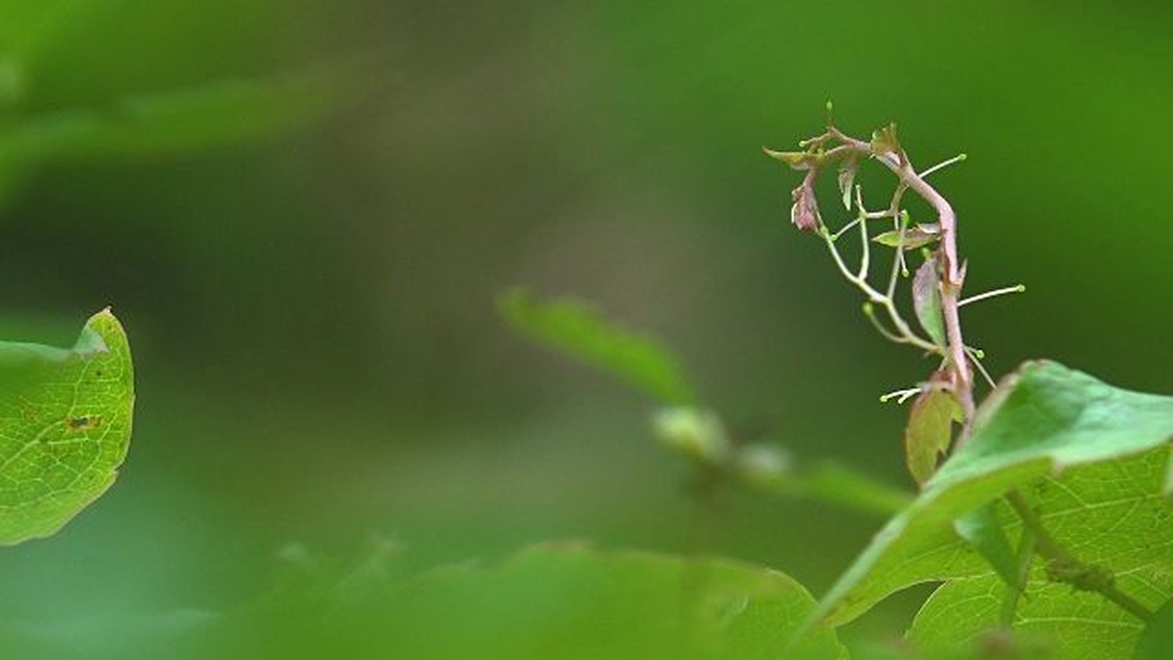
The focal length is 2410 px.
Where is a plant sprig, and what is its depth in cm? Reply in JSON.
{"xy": [902, 239], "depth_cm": 42.1}
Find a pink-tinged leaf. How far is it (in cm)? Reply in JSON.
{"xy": [930, 431], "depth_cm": 40.3}
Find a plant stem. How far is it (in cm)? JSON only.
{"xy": [948, 261], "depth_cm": 41.7}
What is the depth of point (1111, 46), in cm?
46.7
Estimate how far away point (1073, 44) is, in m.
0.468
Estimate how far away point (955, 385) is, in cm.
40.4
